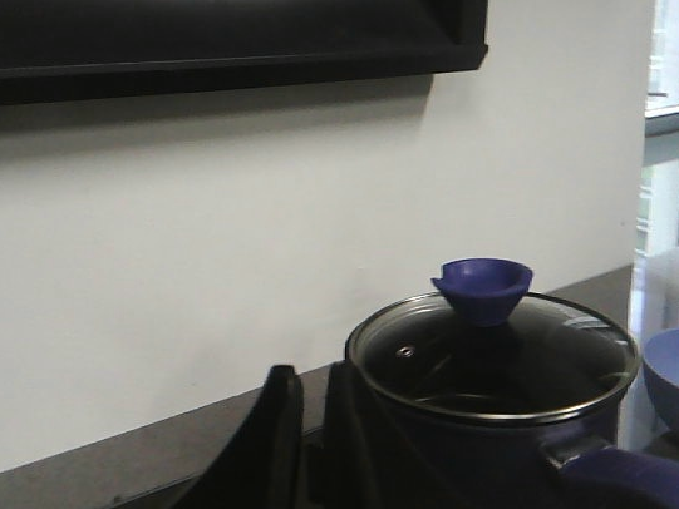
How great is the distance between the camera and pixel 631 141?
83.3 cm

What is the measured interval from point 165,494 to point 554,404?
0.308m

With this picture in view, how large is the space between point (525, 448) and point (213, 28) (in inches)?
13.60

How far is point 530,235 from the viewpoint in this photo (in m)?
0.778

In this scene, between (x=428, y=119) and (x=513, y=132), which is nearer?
(x=428, y=119)

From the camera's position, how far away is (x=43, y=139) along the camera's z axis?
46.2 centimetres

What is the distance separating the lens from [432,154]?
2.174 ft

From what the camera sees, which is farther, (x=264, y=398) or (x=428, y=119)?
(x=428, y=119)

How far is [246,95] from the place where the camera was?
0.536m

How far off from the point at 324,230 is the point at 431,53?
195mm

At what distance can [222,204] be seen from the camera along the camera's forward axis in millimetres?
551

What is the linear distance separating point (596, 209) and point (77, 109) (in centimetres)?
65.3

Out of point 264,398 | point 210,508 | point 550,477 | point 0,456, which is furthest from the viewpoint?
point 0,456

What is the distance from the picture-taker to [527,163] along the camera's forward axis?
0.742 meters

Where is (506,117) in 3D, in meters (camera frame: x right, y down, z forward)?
(0.188, -0.155, 0.703)

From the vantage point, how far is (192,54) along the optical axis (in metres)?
0.438

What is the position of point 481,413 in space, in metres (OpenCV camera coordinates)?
(0.069, 0.077, 0.308)

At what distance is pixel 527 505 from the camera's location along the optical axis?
32.1 cm

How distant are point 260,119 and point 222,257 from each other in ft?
0.428

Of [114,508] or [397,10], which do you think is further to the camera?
[397,10]

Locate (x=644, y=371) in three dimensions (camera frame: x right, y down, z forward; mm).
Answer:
(270, 104, 569)

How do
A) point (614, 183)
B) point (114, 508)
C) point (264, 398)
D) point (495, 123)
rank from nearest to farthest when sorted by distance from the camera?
1. point (264, 398)
2. point (114, 508)
3. point (495, 123)
4. point (614, 183)

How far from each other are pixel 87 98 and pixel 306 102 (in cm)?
21.4
